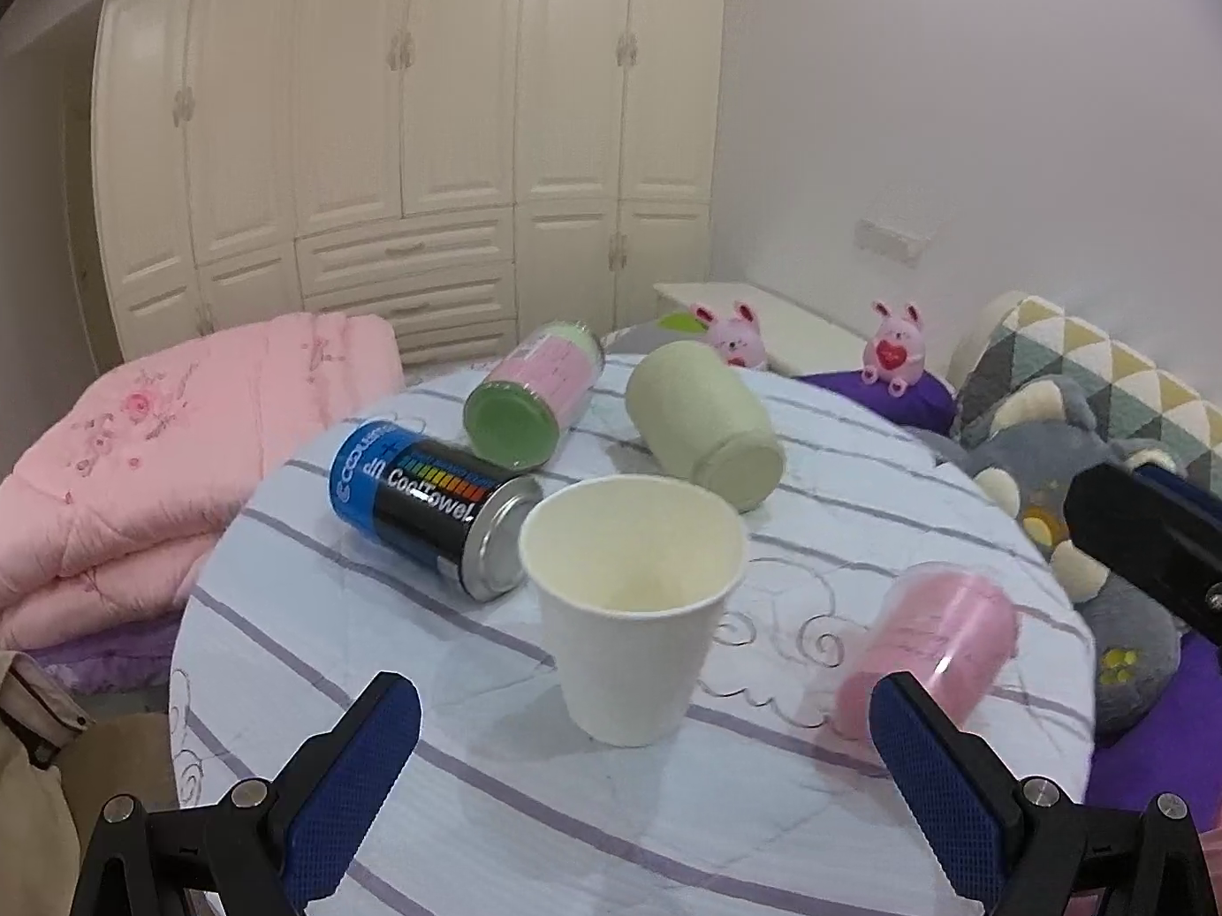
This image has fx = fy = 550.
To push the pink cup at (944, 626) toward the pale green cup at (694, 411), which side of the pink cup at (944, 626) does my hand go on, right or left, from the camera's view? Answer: Right.
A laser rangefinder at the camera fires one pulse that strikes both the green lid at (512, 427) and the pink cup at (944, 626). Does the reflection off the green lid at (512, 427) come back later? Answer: Yes.
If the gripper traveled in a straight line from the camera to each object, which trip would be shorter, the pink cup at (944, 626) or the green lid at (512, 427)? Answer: The pink cup.
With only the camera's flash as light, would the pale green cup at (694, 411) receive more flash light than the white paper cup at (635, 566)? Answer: No.
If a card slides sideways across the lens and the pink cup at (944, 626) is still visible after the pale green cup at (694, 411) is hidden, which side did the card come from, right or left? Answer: Left.
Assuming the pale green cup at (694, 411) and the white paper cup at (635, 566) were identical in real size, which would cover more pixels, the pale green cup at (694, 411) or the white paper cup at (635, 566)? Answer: The white paper cup.
